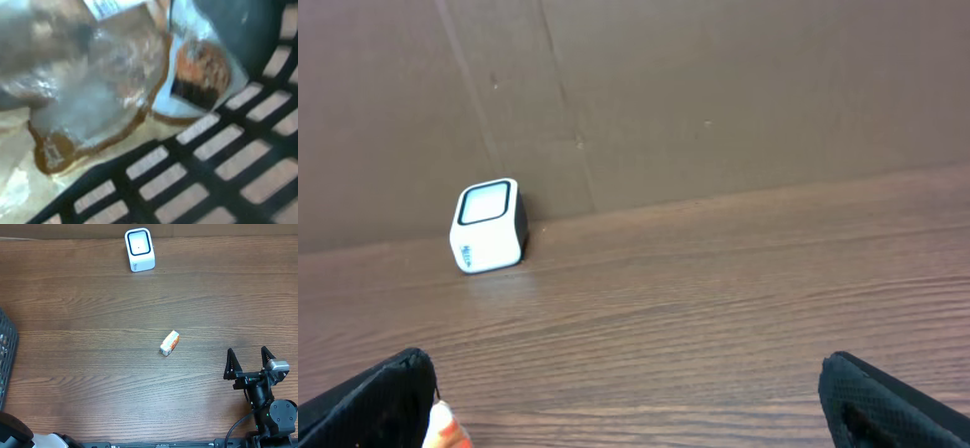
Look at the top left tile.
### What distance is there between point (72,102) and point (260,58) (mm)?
125 millimetres

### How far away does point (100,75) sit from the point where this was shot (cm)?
24.3 centimetres

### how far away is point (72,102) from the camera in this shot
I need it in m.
0.241 metres

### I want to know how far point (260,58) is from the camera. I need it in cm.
27.2 centimetres

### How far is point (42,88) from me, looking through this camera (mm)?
234 millimetres

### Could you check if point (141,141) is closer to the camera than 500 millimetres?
yes

